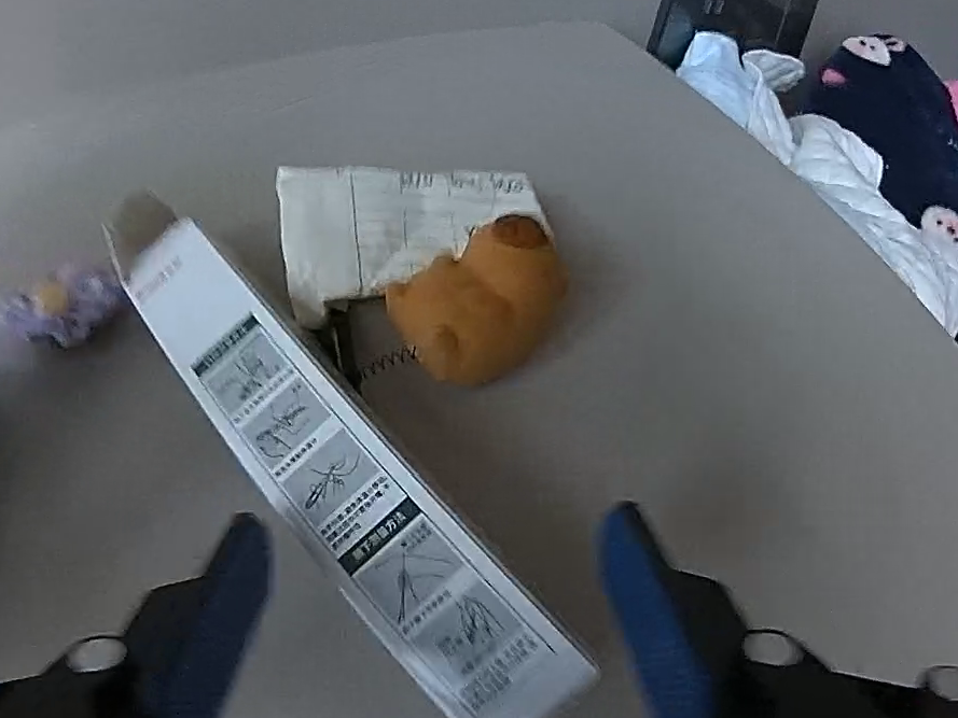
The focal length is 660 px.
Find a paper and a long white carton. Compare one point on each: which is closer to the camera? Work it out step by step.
Paper: at (359, 230), depth ≈ 17.4 cm
Long white carton: at (485, 653), depth ≈ 10.8 cm
Depths: 10.8 < 17.4
Answer: long white carton
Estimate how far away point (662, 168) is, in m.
0.25
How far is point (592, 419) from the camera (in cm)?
17.4
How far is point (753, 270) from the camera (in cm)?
22.0
